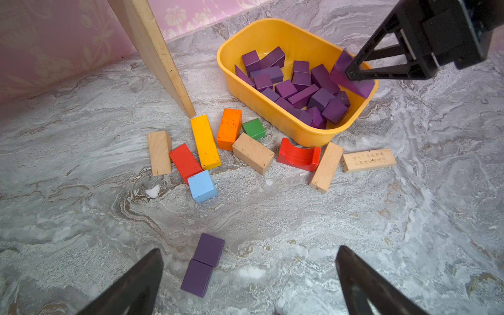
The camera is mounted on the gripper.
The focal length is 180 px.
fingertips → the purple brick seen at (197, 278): 15.7 centimetres.
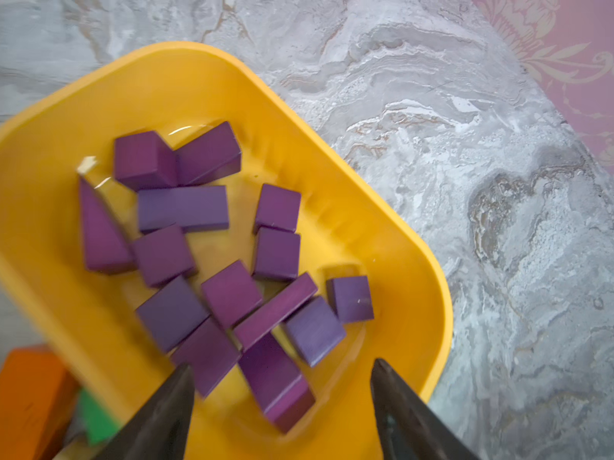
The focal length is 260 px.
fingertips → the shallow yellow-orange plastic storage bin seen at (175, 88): 18.0 centimetres.
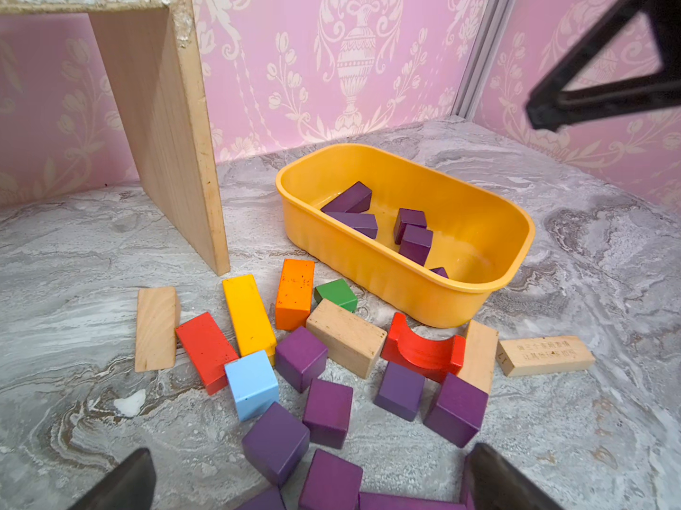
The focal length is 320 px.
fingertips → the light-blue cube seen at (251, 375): 13.3 centimetres.
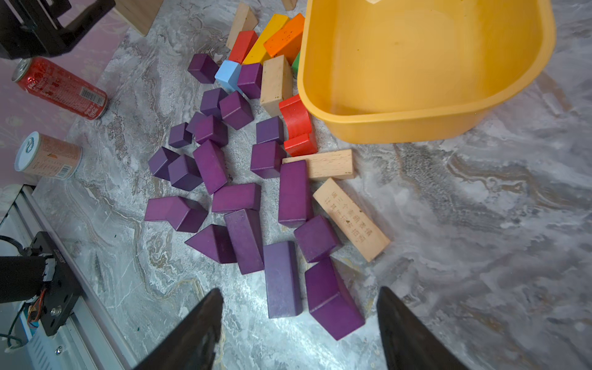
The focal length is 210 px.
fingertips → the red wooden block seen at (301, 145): 14.7 centimetres.
